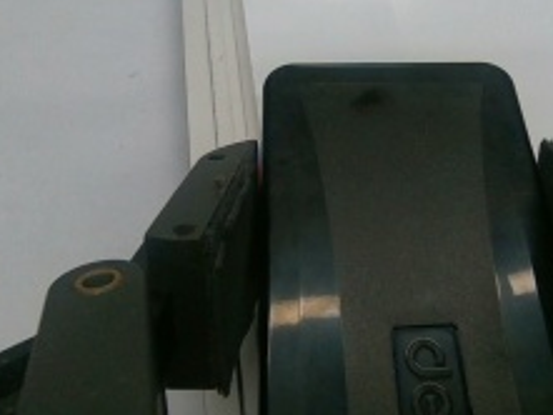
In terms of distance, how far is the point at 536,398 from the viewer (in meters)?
0.072

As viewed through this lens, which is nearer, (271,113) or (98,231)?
(271,113)

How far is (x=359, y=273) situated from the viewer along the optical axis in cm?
8.2

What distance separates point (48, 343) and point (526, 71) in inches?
5.29

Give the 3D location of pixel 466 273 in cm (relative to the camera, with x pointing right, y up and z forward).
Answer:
(2.9, -1.0, 8.1)

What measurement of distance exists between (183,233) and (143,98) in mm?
91

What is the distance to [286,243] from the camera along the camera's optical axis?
8.5cm

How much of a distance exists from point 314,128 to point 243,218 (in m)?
0.022

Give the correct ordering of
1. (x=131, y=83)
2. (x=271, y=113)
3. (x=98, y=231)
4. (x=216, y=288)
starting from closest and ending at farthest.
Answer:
1. (x=216, y=288)
2. (x=271, y=113)
3. (x=98, y=231)
4. (x=131, y=83)

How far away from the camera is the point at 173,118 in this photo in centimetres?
15.0

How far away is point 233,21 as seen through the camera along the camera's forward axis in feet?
0.499

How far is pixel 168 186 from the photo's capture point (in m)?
0.141

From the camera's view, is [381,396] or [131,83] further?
[131,83]

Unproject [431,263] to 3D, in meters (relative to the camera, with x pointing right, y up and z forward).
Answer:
(0.024, -0.009, 0.082)

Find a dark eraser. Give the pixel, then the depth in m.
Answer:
(389, 201), 0.087 m

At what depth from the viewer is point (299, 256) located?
84mm

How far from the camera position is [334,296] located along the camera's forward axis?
0.080 metres
